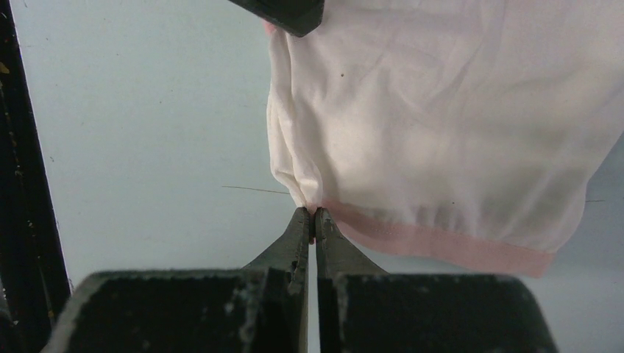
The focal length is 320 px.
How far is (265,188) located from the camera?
0.528ft

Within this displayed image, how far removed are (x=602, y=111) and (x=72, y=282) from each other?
0.282 metres

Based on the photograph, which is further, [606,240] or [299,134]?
[606,240]

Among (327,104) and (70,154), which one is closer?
(327,104)

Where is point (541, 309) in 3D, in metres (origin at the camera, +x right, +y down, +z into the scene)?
(0.128, 0.074, 0.176)

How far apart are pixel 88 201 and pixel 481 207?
7.89 inches

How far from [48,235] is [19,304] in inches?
2.00

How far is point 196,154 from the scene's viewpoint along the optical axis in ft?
0.516

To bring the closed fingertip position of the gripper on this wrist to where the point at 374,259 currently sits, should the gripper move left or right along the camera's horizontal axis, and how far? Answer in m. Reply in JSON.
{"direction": "right", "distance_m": 0.032}

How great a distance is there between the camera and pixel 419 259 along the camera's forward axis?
16.6cm

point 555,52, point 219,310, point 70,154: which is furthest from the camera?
point 70,154

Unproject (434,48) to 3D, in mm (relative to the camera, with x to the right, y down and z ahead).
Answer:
(49, -53, 129)

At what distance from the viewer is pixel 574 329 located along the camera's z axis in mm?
179

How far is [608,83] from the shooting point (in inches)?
5.14

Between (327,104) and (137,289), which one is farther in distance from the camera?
(327,104)

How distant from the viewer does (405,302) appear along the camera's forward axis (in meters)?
0.033

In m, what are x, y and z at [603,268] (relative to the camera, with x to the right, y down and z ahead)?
(0.154, 0.048, 0.167)

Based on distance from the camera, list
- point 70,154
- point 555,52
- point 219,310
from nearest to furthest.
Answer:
point 219,310 → point 555,52 → point 70,154

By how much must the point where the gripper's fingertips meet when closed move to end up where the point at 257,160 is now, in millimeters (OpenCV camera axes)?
(-28, -26, 7)

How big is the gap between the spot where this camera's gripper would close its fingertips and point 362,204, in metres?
0.024

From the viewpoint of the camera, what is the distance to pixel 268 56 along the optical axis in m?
0.142

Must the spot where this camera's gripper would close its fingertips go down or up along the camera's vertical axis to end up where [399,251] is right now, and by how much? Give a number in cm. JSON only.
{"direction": "down", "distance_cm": 2.0}

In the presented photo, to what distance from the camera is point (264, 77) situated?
0.477 ft

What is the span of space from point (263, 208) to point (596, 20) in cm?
16.6

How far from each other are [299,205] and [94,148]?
108mm

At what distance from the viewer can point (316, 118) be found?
0.462 feet

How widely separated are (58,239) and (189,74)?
4.81 inches
